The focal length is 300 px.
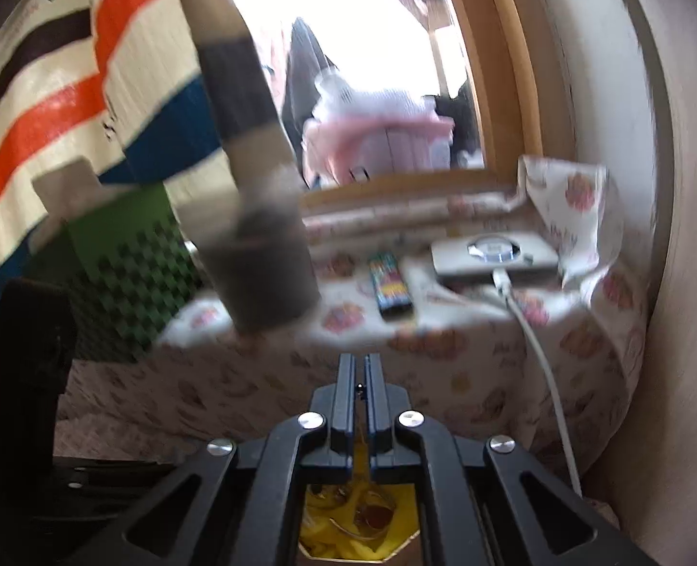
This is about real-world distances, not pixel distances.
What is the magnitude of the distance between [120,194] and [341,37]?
23.43 inches

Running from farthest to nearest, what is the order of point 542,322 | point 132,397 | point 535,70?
point 132,397 → point 535,70 → point 542,322

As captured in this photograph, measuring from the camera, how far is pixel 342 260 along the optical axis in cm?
26.3

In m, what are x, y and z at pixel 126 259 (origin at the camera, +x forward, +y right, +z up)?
(0.197, -0.188, 0.020)

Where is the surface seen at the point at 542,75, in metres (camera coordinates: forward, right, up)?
(0.168, 0.168, 0.185)

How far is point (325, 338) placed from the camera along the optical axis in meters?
0.183

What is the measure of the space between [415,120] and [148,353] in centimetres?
36.0

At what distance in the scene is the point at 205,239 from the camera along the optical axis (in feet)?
0.579

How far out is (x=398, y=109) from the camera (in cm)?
28.1

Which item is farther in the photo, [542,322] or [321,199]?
[321,199]

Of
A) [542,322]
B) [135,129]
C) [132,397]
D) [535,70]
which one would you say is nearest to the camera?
[542,322]

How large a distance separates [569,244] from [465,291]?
105 millimetres

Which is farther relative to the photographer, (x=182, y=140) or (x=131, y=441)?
(x=131, y=441)

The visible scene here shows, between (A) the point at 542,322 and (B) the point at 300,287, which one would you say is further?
(B) the point at 300,287

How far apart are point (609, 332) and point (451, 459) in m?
0.155

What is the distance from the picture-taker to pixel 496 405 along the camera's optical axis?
18.9 centimetres

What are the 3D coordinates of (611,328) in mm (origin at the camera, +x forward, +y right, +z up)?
(129, 165, -28)

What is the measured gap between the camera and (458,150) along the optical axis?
0.305 m

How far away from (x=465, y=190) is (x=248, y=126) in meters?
0.208

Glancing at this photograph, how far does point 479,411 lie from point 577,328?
9.5 cm

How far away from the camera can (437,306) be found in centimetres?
17.8

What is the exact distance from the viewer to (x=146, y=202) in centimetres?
22.3

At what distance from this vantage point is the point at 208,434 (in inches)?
10.48
